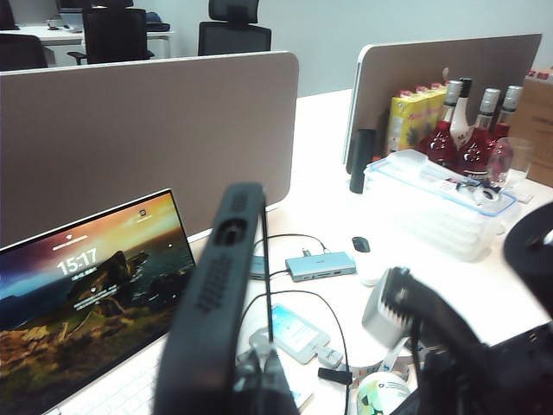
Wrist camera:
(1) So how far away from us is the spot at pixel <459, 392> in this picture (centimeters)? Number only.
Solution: 23.8
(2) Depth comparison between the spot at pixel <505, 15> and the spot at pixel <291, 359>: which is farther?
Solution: spot at pixel <505, 15>
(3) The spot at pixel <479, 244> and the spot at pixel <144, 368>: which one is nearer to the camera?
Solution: spot at pixel <144, 368>
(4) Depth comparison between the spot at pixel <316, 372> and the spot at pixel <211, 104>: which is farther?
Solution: spot at pixel <211, 104>
